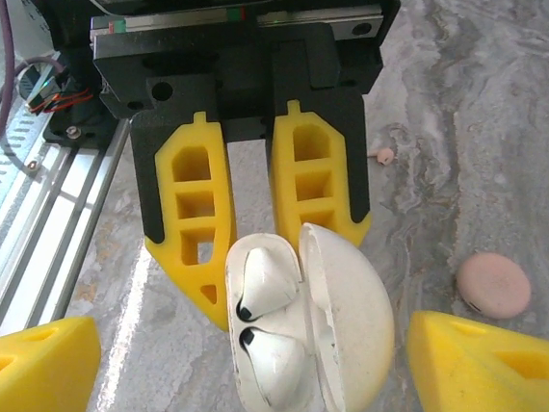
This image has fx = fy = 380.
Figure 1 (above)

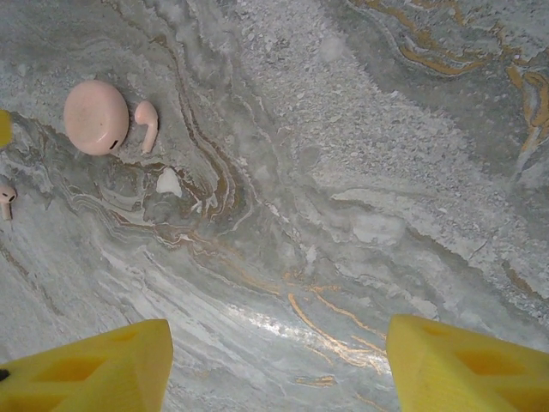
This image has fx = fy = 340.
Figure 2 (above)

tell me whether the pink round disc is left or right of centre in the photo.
left
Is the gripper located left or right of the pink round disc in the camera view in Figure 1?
left
